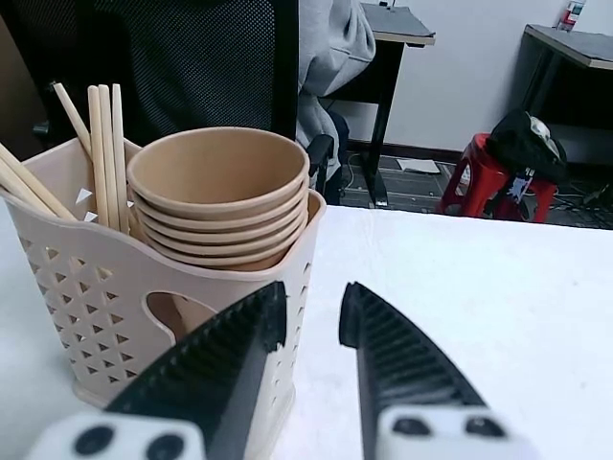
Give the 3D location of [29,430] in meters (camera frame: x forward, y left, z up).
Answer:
(0.263, 0.175, -0.123)

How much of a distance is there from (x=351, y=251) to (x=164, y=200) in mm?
310

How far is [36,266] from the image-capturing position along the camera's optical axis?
0.231m

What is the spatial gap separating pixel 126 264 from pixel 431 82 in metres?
2.191

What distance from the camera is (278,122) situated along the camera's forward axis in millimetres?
696

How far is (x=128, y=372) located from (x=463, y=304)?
11.56 inches

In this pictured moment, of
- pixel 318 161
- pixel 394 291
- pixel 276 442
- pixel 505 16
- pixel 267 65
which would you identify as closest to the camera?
pixel 276 442

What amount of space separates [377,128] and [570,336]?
176.9 centimetres

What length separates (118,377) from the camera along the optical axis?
260 millimetres

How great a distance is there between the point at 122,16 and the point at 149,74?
8.5 cm

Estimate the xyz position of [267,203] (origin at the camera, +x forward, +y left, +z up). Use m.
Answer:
(0.163, 0.018, 0.010)

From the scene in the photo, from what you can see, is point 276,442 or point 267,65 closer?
point 276,442

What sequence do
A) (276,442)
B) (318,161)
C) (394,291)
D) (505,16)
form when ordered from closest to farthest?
(276,442) → (394,291) → (318,161) → (505,16)

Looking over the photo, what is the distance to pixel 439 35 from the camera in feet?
6.639

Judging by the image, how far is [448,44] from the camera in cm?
204.3

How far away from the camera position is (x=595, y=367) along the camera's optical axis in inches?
14.32

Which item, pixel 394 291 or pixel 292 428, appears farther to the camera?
pixel 394 291

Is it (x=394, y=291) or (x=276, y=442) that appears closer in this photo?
(x=276, y=442)

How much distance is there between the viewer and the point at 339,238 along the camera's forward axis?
474mm

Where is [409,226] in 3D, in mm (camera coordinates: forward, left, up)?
(510, -112, 5)

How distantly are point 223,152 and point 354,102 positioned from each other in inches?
81.95

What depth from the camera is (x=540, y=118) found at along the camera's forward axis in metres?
2.037

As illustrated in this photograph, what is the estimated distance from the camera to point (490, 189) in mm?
1482
